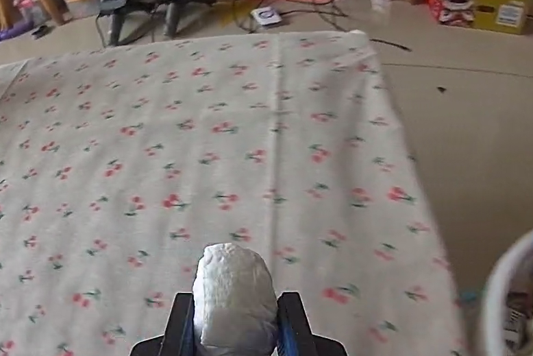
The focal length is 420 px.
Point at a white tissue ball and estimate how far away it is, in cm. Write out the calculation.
Pixel: (233, 284)
Edges: (194, 318), (276, 314)
Span in the image = √((276 − 194)² + (318 − 314)²) = 82 px
Real span ≈ 2.2 cm
Depth = focal length × real span ÷ span in the image = 420 × 2.2 ÷ 82 = 11.3 cm
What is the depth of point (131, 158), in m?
0.32
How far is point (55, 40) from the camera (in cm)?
117.2
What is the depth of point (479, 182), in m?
0.65
